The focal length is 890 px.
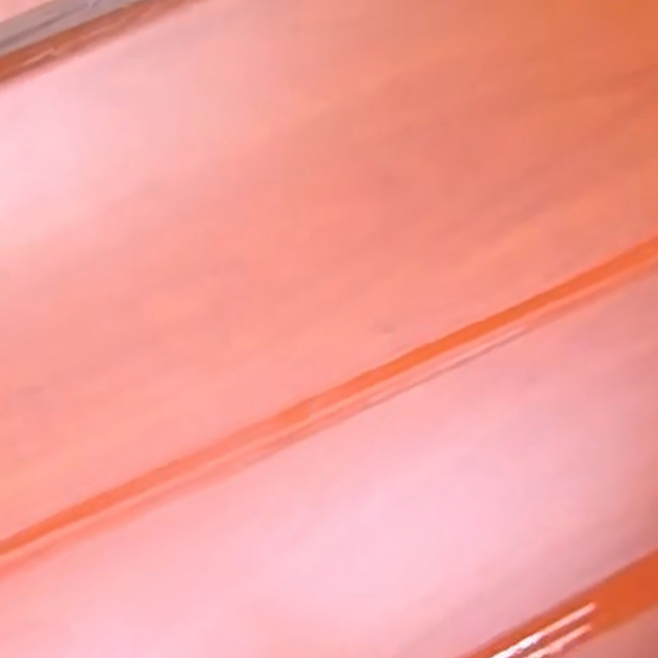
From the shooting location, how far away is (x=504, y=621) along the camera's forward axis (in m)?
0.485

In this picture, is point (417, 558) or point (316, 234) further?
point (316, 234)

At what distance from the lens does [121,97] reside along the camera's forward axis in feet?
1.872

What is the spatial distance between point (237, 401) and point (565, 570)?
186 millimetres

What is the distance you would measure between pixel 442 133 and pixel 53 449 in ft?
0.985

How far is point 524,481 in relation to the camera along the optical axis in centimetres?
50.6

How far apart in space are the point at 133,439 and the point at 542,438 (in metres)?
0.220

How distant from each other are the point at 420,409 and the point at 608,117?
22.5 cm

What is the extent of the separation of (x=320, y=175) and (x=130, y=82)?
0.146m

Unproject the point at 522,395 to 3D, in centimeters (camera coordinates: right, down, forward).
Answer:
(10.2, 3.3, 51.9)

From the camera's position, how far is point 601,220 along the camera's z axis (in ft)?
1.814

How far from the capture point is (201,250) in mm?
538

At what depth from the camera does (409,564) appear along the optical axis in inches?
19.32

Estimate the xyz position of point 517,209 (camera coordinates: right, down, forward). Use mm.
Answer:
(109, -73, 550)

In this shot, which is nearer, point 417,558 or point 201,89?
point 417,558

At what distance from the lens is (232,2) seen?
608mm

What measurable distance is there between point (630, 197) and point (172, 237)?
27.4 cm

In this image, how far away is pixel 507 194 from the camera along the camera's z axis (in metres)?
0.552

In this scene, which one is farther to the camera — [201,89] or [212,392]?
[201,89]

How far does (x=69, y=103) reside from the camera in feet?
1.861

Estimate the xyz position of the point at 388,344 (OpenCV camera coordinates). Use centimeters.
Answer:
(3.1, 0.6, 52.4)
